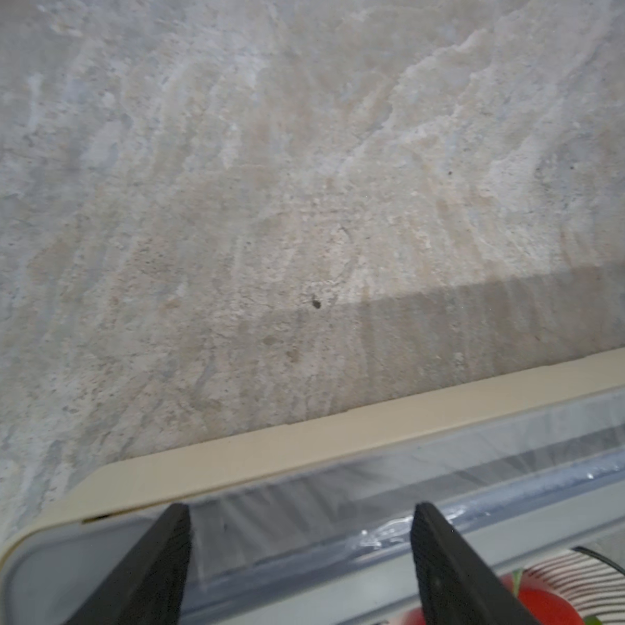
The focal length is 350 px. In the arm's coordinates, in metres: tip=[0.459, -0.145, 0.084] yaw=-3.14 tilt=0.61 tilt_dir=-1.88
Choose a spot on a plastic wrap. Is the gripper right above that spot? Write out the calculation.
Plastic wrap: at (292, 530)
Going straight down, the gripper lands at: (301, 508)
Offset right in the image ≈ -0.002 m
Offset up in the image ≈ -0.005 m
Image right, in the arm's axes = (cos(yaw), sin(yaw)) = (cos(-3.14), sin(-3.14)) = (-1.000, -0.002)
Image up, in the arm's axes = (-sin(yaw), cos(yaw)) = (0.002, -1.000)
Move = offset right × image right + offset up × image up = -0.002 × (-1.000, -0.002) + (-0.005) × (0.002, -1.000) = (0.002, 0.005) m
New position = tip + move = (0.459, -0.145) + (0.002, 0.005) = (0.461, -0.140) m
Distance to move = √(0.002² + 0.005²) = 0.005 m
Lined up (within 0.02 m)? 0.005 < 0.02, so yes
